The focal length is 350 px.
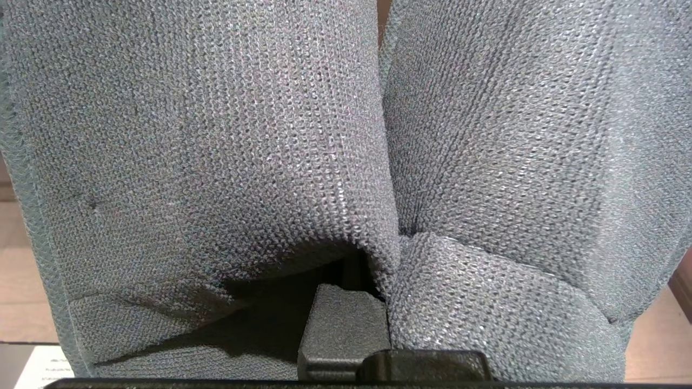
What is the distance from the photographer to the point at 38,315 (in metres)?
0.68

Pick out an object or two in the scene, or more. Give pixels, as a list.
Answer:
- slippers [216,135]

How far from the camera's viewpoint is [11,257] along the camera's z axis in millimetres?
753

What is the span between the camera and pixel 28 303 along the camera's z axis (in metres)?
0.70

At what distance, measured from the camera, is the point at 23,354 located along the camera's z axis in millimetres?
422

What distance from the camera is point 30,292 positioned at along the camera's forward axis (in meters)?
0.71
